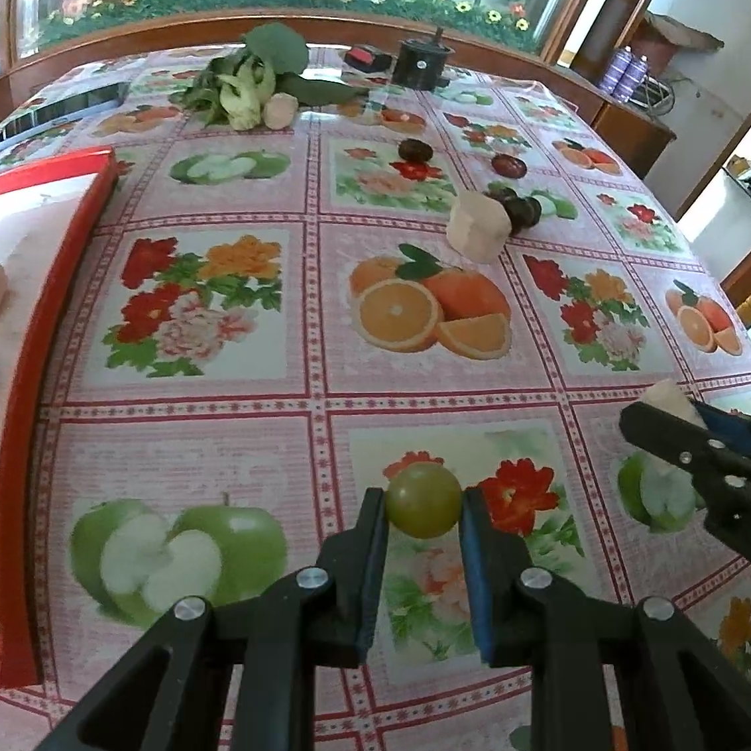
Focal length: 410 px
Would you mind estimating how wide the green fruit at <422, 500> is? I need it in millimetres. 21 millimeters.
Depth check: which is nearer the camera, the black round container at <420, 64> or the patterned tablecloth at <307, 402>? The patterned tablecloth.
i need the depth for the green fruit at <422, 500>
I need it in millimetres. 107 millimeters.
